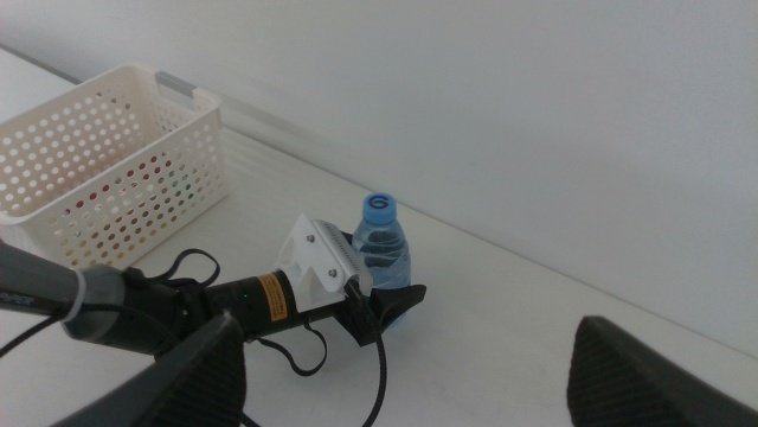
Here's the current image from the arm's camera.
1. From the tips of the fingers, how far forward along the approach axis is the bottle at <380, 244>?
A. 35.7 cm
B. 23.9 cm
A.
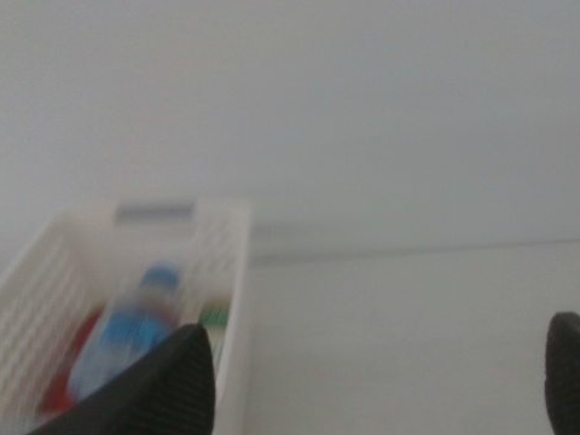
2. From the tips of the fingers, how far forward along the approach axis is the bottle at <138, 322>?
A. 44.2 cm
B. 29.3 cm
B.
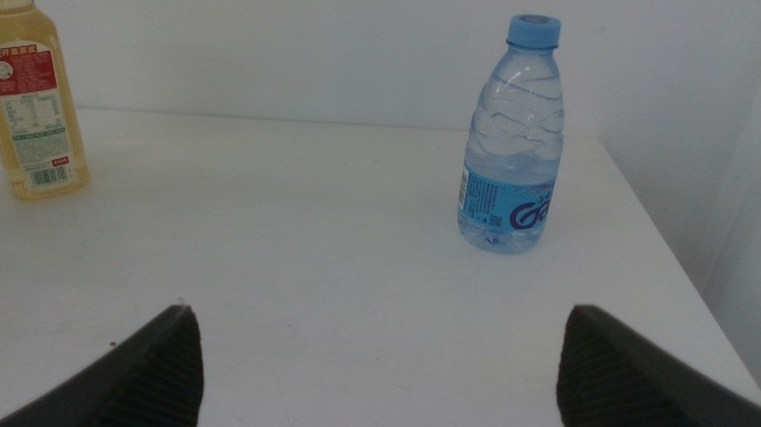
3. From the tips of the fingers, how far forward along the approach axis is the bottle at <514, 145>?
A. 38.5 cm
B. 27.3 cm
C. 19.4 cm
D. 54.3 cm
B.
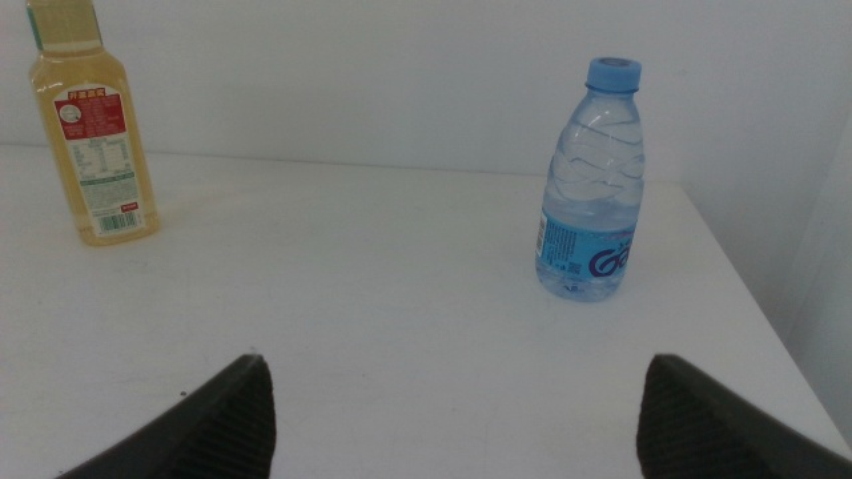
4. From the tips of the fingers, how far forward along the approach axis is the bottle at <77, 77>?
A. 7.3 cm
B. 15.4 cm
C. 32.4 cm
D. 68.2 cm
C.
